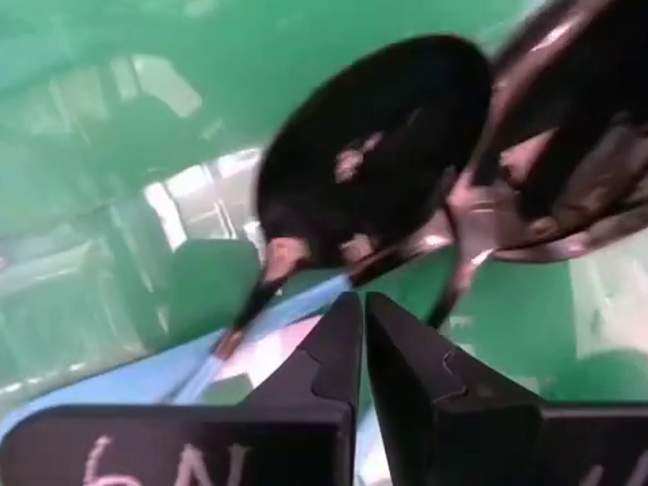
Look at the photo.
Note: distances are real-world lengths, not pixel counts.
What distance is there between the point at [247, 108] and the point at [421, 196]? A rough figure will do. about 5 centimetres
Work out how far the dark spoon bowl near [370, 149] is from the camera's viewpoint. A rough figure will do. about 11 centimetres
Depth of the pale blue handle near [139, 381] from the viewer? A rough figure will do. about 13 centimetres
How far away from the viewer does the point at [41, 358] sit? A rough figure will do. about 13 centimetres
I'd like the distance from the camera to the point at [41, 384]. A rough figure will do. about 13 centimetres
